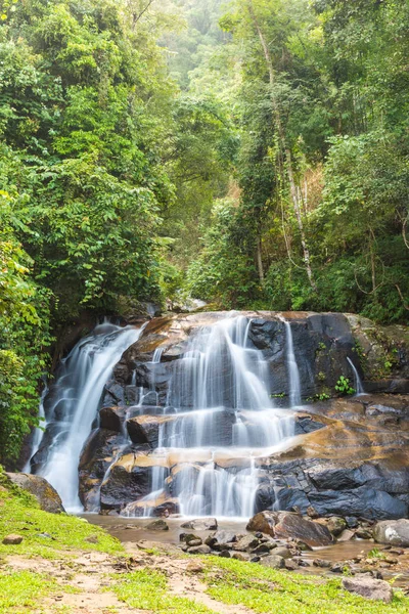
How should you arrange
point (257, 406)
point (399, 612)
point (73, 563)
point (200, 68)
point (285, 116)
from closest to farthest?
point (399, 612)
point (73, 563)
point (257, 406)
point (285, 116)
point (200, 68)

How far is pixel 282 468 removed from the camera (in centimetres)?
1064

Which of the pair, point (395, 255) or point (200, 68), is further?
point (200, 68)

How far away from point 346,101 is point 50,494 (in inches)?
676

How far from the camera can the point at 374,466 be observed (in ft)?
34.4

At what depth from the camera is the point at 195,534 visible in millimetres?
8445

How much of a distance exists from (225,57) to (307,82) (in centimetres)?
389

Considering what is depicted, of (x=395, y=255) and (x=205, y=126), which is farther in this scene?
(x=205, y=126)

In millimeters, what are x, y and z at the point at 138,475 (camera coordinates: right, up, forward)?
(-1437, -3665, 10984)

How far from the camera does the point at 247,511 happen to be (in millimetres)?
10117

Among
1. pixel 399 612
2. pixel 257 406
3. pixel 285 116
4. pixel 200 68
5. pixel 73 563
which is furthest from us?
pixel 200 68

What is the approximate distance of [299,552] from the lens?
7562mm

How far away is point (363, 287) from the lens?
16.7 meters

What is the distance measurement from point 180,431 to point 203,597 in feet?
24.7

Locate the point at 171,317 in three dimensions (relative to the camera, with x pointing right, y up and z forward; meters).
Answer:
(-1.07, -0.35, 16.27)

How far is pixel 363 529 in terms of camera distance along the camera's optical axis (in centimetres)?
905

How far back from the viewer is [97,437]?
12.7 m

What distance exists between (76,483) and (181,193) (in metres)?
17.2

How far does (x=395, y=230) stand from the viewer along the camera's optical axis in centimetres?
1648

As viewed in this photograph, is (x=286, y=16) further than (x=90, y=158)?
Yes

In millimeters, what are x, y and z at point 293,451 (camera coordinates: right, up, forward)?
(1949, -3153, 10984)

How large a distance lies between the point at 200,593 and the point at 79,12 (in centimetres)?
1889

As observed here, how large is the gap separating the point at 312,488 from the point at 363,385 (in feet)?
16.0
